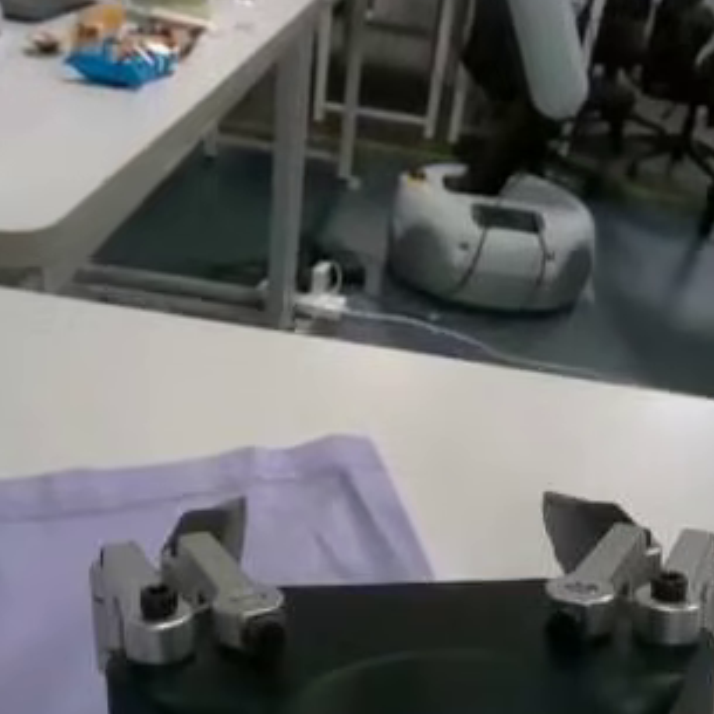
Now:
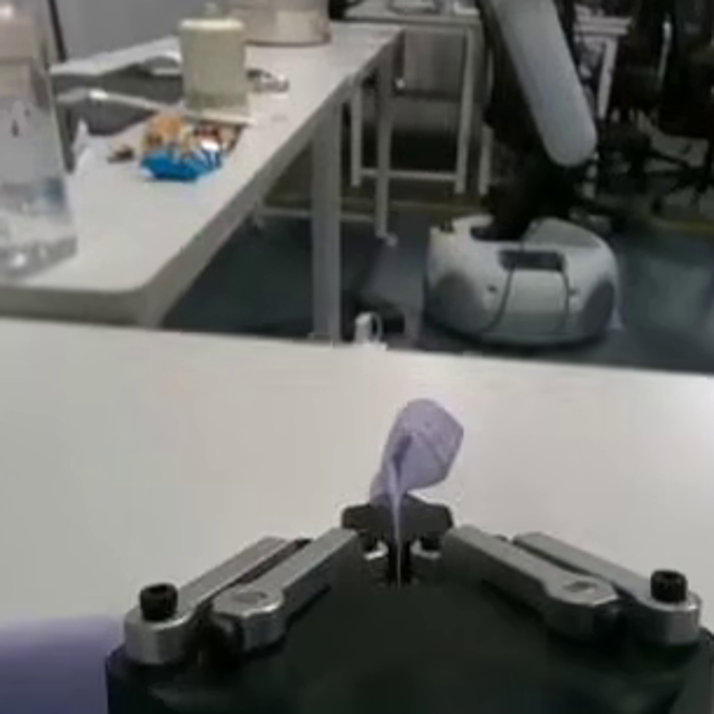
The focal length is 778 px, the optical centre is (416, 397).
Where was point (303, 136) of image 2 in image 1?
[270, 54]
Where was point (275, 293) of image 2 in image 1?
[225, 232]
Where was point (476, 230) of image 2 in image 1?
[449, 180]
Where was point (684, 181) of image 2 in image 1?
[660, 147]
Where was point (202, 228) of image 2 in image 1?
[142, 150]
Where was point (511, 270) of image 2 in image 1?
[485, 227]
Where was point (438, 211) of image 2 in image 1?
[409, 156]
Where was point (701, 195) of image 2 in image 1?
[676, 163]
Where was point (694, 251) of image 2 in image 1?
[668, 222]
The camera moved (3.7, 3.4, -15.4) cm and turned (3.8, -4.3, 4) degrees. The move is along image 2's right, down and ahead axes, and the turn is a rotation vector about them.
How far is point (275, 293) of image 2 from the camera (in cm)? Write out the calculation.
Match in image 1: (225, 232)
Lens distortion: small
Corrected for the turn = (225, 232) rotated by (-3.8, 4.3, -4) degrees = (279, 299)
Shift in y = 299 − 293 = 6 px, too small to triangulate
Depth by eye ≈ 267.6 cm
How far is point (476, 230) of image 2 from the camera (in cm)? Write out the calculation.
Match in image 1: (449, 180)
Lens distortion: small
Corrected for the turn = (449, 180) rotated by (-3.8, 4.3, -4) degrees = (493, 230)
Shift in x = 493 − 476 = 17 px
Pixels from centre = 493 − 416 = 77 px
Depth = (focal length × move right − pixels from centre × move ahead) ÷ shift = (778 × 3.7 − 77 × (-15.4)) ÷ 17 = (2878.6 − (-1185.8)) ÷ 17 = 4064.4 ÷ 17 = 239.1 cm
